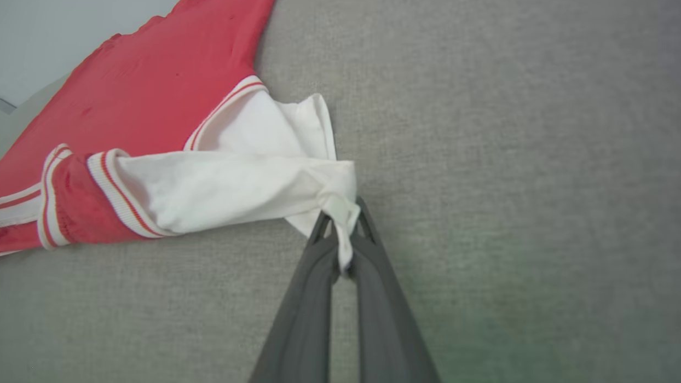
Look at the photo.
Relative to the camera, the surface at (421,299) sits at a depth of 10.2 centimetres.
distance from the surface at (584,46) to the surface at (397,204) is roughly 12.2 centimetres
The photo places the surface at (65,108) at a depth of 27.2 centimetres.
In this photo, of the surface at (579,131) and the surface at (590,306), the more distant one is the surface at (579,131).
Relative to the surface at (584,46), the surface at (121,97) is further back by 10.7 centimetres.
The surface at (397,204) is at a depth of 11.8 centimetres.
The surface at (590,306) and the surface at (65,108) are 44.2 centimetres apart.
